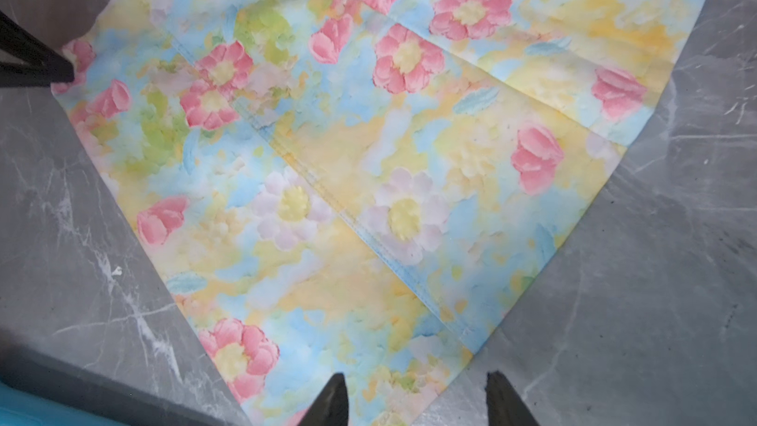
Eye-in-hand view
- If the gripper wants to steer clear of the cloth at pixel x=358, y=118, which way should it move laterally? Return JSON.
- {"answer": "right"}
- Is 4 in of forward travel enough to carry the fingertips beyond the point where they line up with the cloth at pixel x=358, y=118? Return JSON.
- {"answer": false}
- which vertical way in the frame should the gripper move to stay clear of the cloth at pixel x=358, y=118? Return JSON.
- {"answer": "down"}
